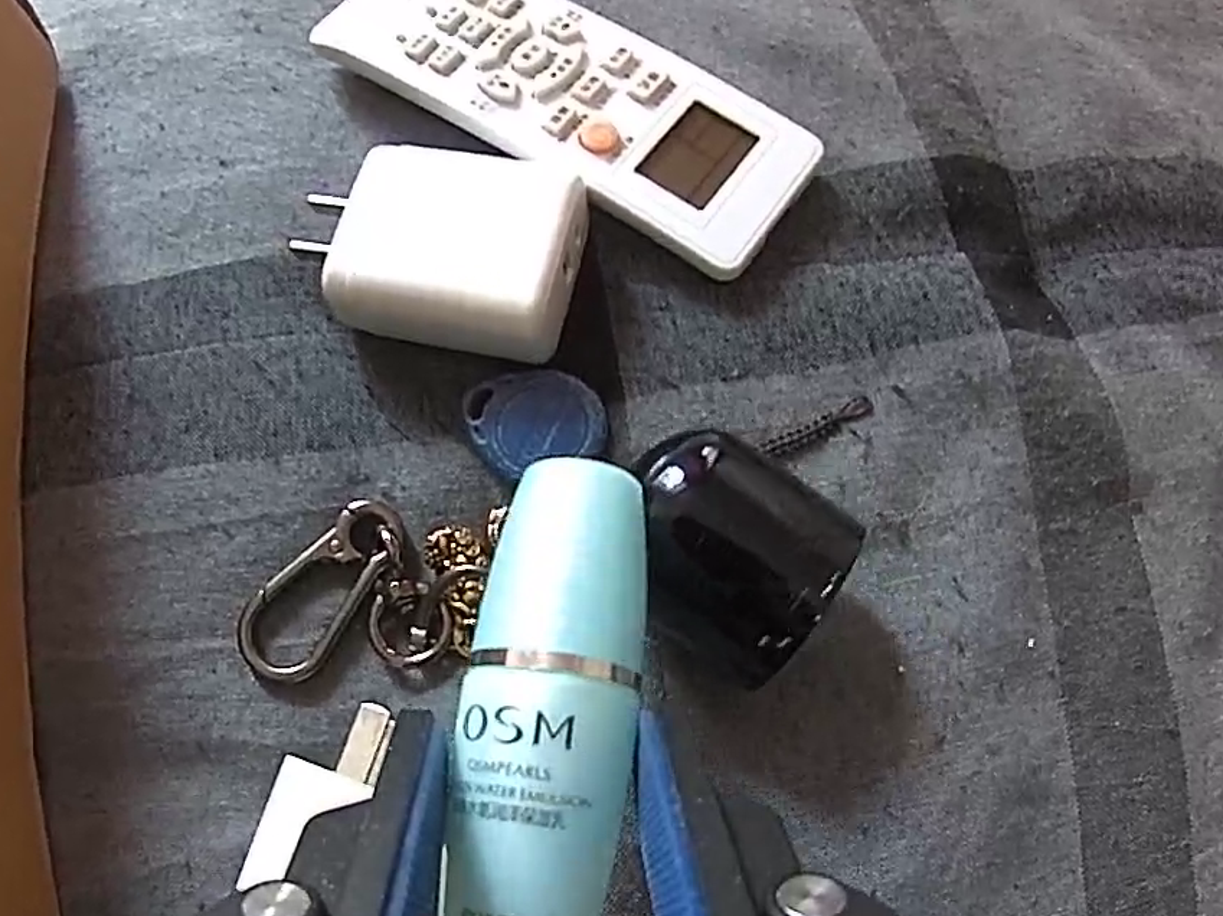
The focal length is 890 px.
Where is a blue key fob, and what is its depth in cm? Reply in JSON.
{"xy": [522, 421], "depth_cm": 18.9}
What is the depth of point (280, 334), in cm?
20.1
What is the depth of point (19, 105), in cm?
19.8
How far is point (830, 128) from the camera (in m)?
0.204
